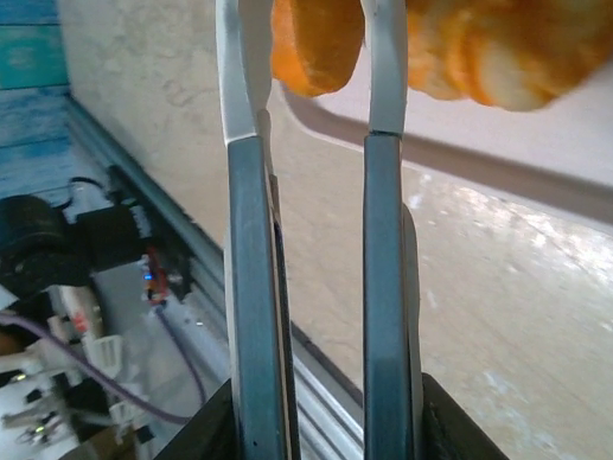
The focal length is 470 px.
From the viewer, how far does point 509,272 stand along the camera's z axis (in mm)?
168

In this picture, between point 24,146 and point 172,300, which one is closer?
point 172,300

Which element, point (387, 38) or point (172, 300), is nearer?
point (387, 38)

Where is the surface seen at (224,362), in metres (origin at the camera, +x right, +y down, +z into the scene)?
(-0.075, 0.122, 0.429)

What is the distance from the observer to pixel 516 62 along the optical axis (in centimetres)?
10.9

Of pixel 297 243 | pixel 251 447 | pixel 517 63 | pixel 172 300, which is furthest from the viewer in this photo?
pixel 172 300

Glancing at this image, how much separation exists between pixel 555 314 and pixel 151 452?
0.81m

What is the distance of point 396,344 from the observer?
76mm

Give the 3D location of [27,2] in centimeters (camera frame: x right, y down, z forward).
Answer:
(-35.7, -29.1, 60.8)

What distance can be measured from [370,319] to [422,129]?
12.1 centimetres

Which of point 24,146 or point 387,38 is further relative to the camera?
point 24,146

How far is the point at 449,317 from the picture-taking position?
0.20 m

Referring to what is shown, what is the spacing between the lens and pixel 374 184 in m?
0.08

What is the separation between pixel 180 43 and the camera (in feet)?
1.10

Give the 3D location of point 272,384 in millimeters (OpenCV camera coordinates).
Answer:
(-5, 25, 74)

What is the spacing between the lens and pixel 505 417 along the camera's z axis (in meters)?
0.19

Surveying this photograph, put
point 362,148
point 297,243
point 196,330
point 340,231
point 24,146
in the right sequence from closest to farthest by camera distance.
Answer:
point 362,148, point 340,231, point 297,243, point 196,330, point 24,146

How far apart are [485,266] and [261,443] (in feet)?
0.43

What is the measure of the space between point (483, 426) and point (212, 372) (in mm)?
326

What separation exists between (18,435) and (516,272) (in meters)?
4.08

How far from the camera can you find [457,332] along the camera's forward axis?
196 millimetres

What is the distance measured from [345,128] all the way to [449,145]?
2.18 inches

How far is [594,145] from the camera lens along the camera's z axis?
0.432 ft
